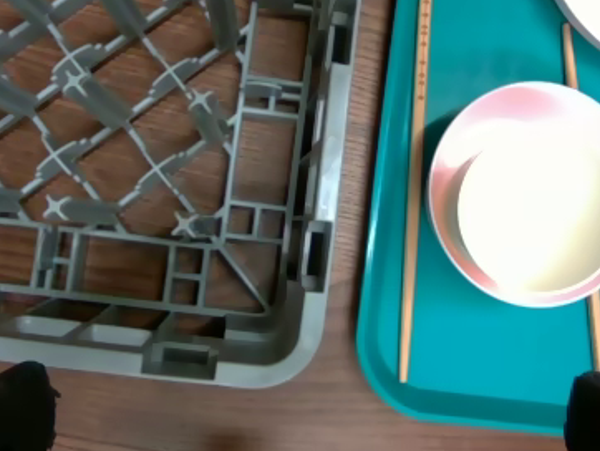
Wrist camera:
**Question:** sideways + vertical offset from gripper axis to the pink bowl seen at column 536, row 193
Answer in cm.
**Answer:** right 11.9 / down 5.0

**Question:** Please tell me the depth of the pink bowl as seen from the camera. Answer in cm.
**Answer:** 28.7

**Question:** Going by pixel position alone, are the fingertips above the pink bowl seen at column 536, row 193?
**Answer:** no

